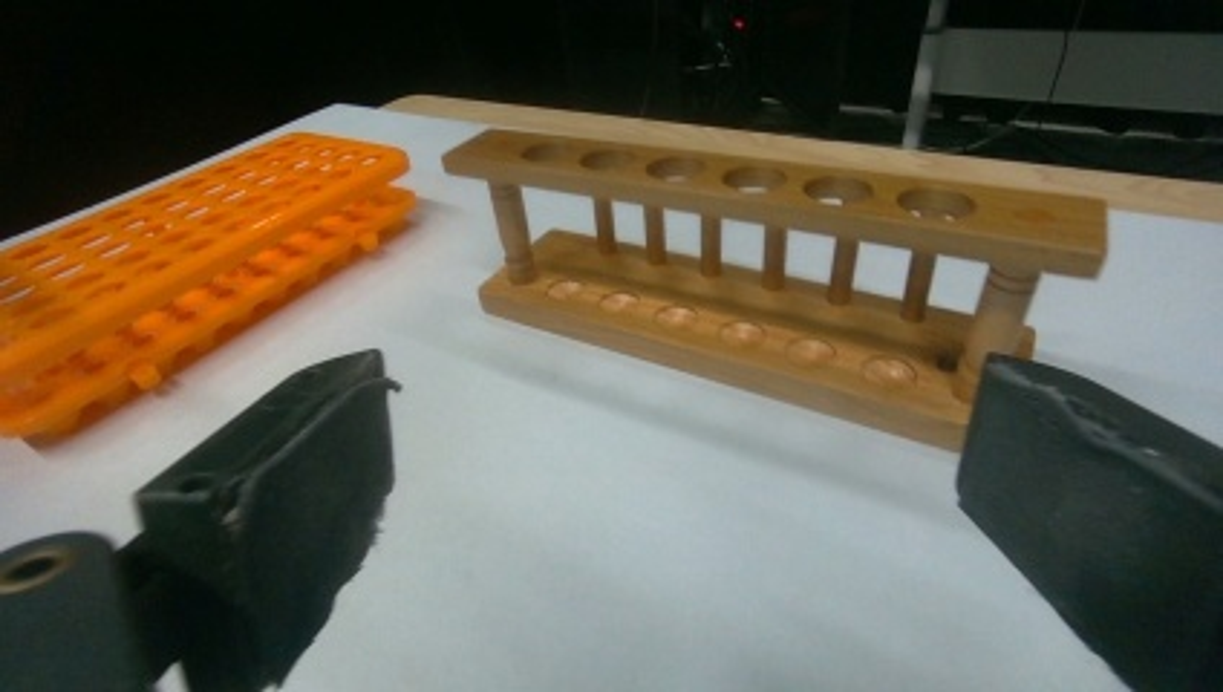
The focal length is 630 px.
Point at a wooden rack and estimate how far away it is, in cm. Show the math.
Position in the image: (869, 356)
Opposite edges: (751, 387), (780, 162)
Span in pixels = sqrt((780 - 751)^2 + (387 - 162)^2) = 227 px
Real span: about 8.9 cm
Distance = focal length * real span / span in pixels = 630 * 8.9 / 227 = 24.7 cm
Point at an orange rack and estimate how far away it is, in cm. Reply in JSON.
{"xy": [137, 284], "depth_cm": 28.7}
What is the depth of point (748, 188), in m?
0.234
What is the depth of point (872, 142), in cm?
188.5
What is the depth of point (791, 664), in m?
0.174
